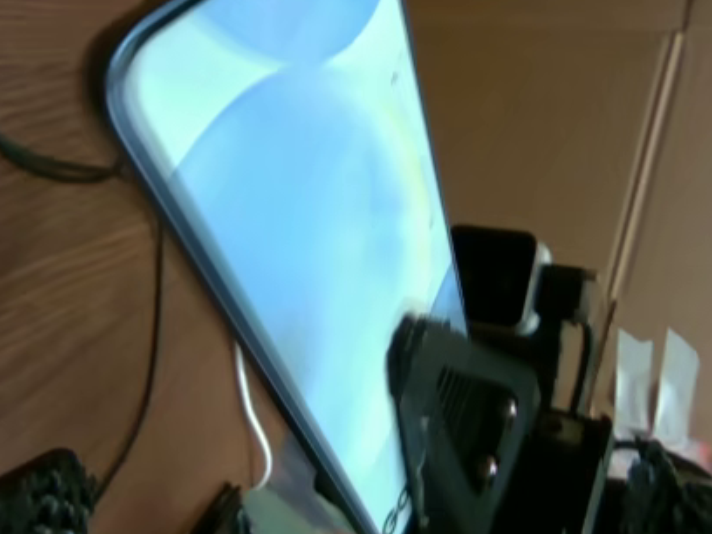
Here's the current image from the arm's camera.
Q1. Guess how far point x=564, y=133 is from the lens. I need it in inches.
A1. Estimated at 31.5in.

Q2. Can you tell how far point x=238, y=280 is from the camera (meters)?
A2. Close to 0.092m.

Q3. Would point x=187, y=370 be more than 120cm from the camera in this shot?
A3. No

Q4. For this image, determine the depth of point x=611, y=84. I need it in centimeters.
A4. I'd estimate 76.1cm.

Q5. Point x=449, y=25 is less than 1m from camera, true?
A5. Yes

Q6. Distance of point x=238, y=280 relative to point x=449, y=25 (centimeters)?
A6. My estimate is 80.1cm.

